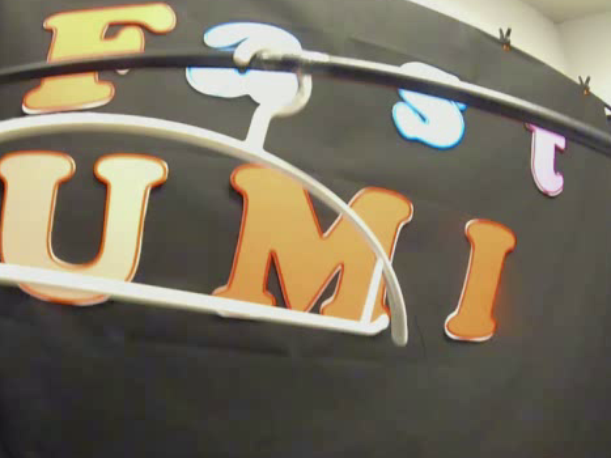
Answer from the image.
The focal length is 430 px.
[INFO] direct distance the spot at pixel [229, 382]–the black rail located at [462, 94] (centimetres): 68.1
[INFO] range the spot at pixel [339, 299] to the spot at pixel [224, 247] (centimetres): 23.4
[INFO] measured depth of the black rail located at [462, 94] (centimetres): 22.0
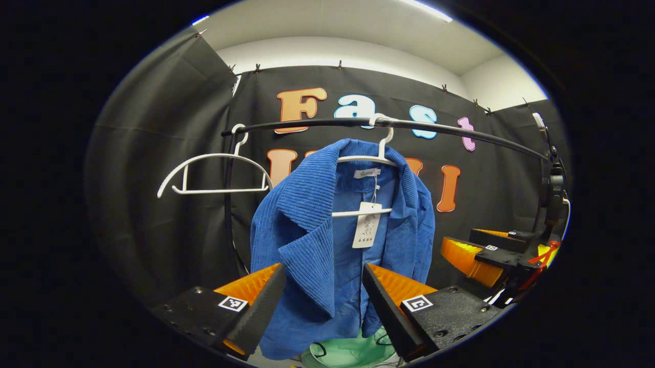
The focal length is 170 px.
[INFO] direct distance the blue corduroy jacket located at [327, 240]–the white paper tag located at [366, 231] (centimetres): 12.7
[INFO] range the spot at pixel [371, 139] to the spot at pixel [246, 106] (centimetres): 78.2
[INFO] measured depth of the white paper tag located at [366, 231] (centimetres): 28.1
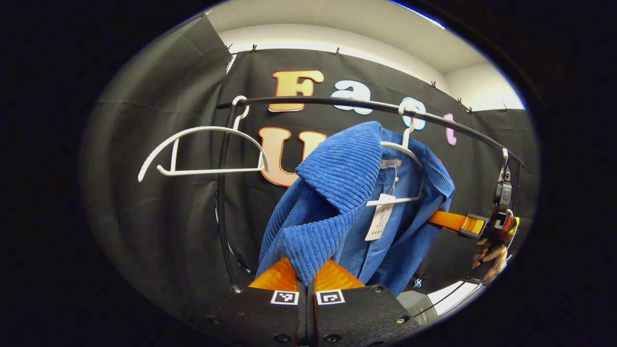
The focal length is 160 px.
[INFO] direct distance the paper tag located at [380, 217]–the black rail located at [337, 102] (centimetres): 24.1
[INFO] range the blue jacket located at [332, 193] to the spot at pixel [203, 166] (centimetres): 79.5
[INFO] measured depth of the spot at pixel [203, 166] (centimetres): 66.8
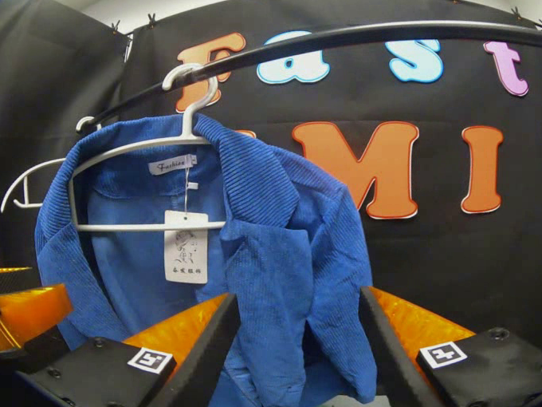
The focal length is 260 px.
[INFO] direct distance the spot at pixel [291, 25]–the white paper tag located at [185, 246] (centimetres): 92.4
[INFO] range the spot at pixel [320, 262] to the blue corduroy jacket located at [261, 249] (centimetres): 9.1
[INFO] measured depth of the blue corduroy jacket located at [261, 249] (centimetres): 25.6
